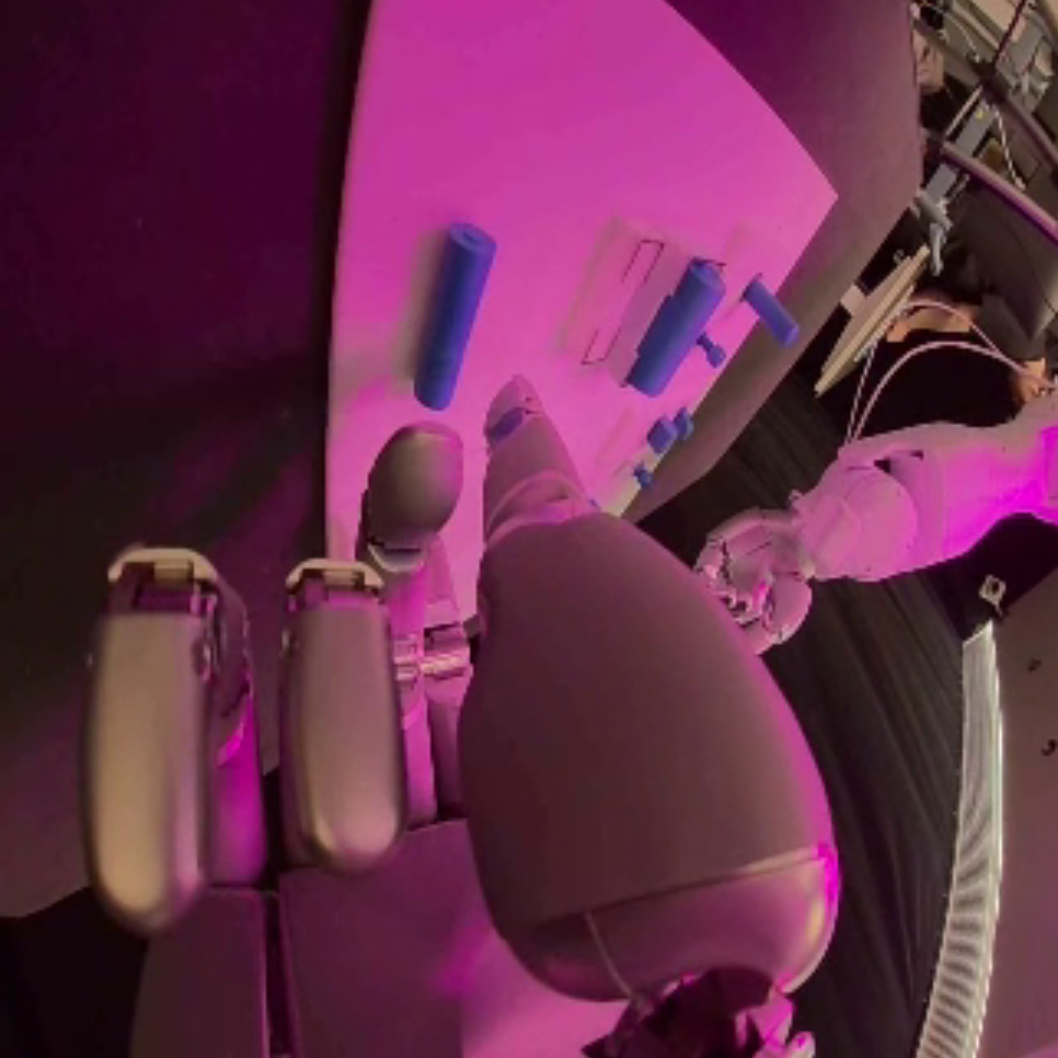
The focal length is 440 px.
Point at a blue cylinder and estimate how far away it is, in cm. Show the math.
Location: (468, 254)
Edges: (430, 404), (474, 229)
Size in the image = sqrt((474 - 430)^2 + (404 - 229)^2) = 180 px
Physical size: about 4.8 cm
Distance = focal length * physical size / size in the image = 440 * 4.8 / 180 = 11.7 cm
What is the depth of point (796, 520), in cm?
41.7
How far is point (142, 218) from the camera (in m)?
0.063
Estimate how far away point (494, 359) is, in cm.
17.0
